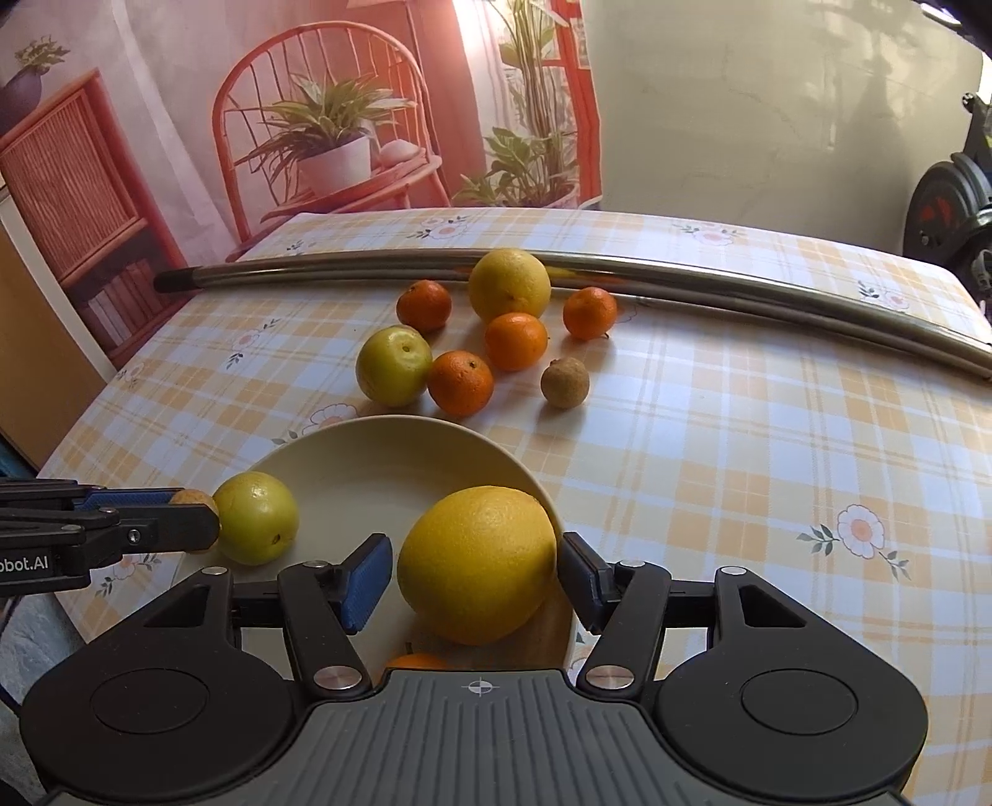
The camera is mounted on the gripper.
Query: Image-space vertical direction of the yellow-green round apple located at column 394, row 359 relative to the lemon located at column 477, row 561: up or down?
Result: up
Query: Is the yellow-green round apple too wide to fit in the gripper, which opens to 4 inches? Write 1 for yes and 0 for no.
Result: 0
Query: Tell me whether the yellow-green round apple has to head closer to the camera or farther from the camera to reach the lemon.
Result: closer
